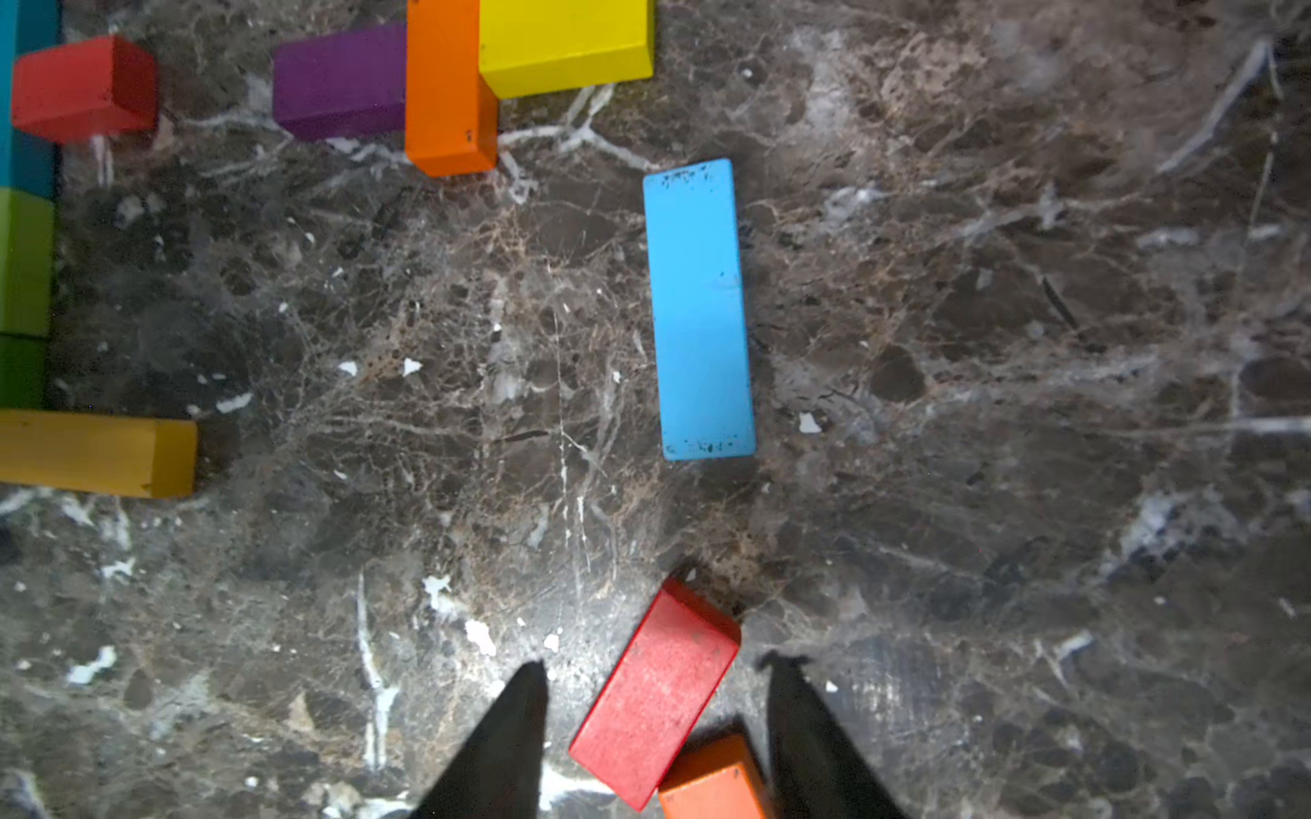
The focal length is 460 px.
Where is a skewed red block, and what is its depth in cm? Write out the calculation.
Pixel: (656, 691)
Edge pixels: (613, 670), (697, 720)
Size in the image = sqrt((697 - 613)**2 + (720 - 670)**2) = 98 px
Real size ~ 2.9 cm
Distance from the camera = focal length * real size / size in the image = 460 * 2.9 / 98 = 13.6 cm
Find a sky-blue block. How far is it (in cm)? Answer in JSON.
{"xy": [699, 311], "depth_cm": 14.4}
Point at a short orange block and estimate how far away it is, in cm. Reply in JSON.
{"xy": [713, 780], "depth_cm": 14.0}
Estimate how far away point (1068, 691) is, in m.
0.135
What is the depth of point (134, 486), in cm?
18.5
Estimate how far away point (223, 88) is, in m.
0.201
